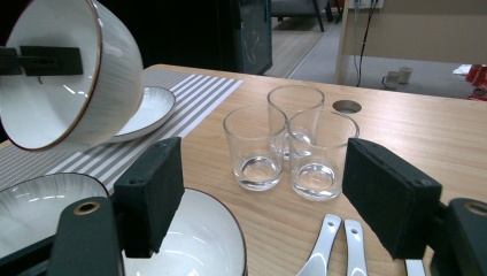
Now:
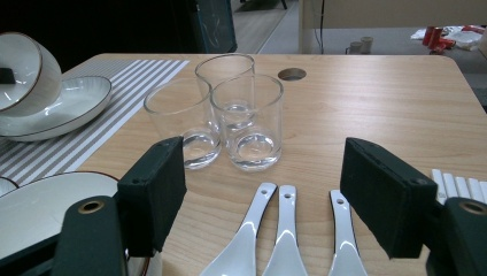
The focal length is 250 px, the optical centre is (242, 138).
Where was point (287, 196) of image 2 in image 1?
[354, 231]
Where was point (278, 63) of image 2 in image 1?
[332, 93]
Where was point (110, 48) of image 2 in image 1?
[155, 56]
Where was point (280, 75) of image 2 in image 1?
[334, 105]
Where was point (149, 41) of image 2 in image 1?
[192, 53]
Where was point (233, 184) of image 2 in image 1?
[297, 211]
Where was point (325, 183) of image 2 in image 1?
hidden
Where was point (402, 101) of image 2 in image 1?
[466, 148]
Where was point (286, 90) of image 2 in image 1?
[342, 122]
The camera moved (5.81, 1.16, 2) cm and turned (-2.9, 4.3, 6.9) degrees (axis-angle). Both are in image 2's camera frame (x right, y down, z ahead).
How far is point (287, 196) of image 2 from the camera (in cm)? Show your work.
Match in image 1: (354, 231)
Lens distortion: small
Without the rotation = (354, 231) rotated by (2.9, -4.3, -6.9) degrees = (340, 202)
Parallax in x = 340 − 287 = 53 px
Pixels from centre = 340 − 242 = 98 px
Depth = (focal length × move right − pixels from centre × move ahead) ÷ parallax = (250 × 5.81 − 98 × 2) ÷ 53 = (1452.5 − 196) ÷ 53 = 1256.5 ÷ 53 = 23.7 cm
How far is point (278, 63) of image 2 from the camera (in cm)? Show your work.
Match in image 1: (332, 93)
Lens distortion: small
Without the rotation = (332, 93) rotated by (2.9, -4.3, -6.9) degrees = (306, 72)
Parallax in x = 306 − 278 = 28 px
Pixels from centre = 306 − 242 = 64 px
Depth = (focal length × move right − pixels from centre × move ahead) ÷ parallax = (250 × 5.81 − 64 × 2) ÷ 28 = (1452.5 − 128) ÷ 28 = 1324.5 ÷ 28 = 47.3 cm
